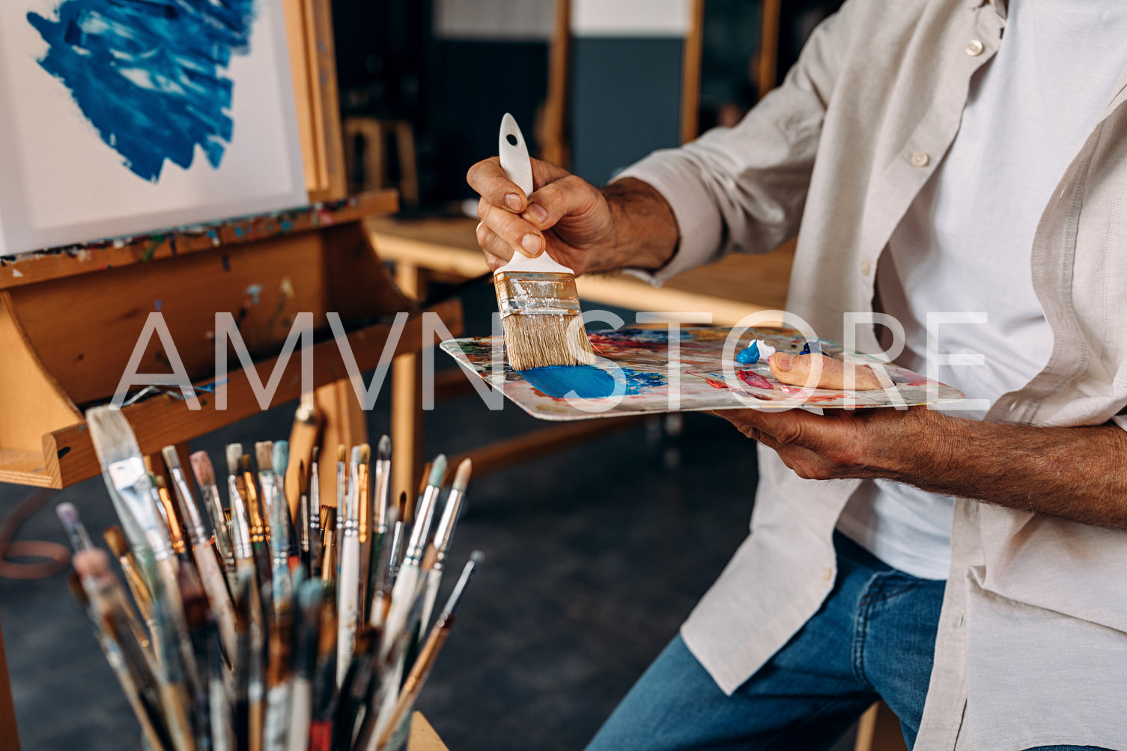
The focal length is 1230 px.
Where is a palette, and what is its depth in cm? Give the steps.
Position in the image: (680, 385)
Edge pixels: (445, 349), (959, 394)
Span in the image = sqrt((959 - 445)^2 + (394 - 349)^2) = 516 px
Real span ≈ 37.0 cm
Distance from the camera = focal length * real span / span in the image = 1230 * 37.0 / 516 = 88.2 cm
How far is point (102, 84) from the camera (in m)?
1.023
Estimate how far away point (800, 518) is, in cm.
119.5
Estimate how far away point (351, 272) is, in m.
1.277
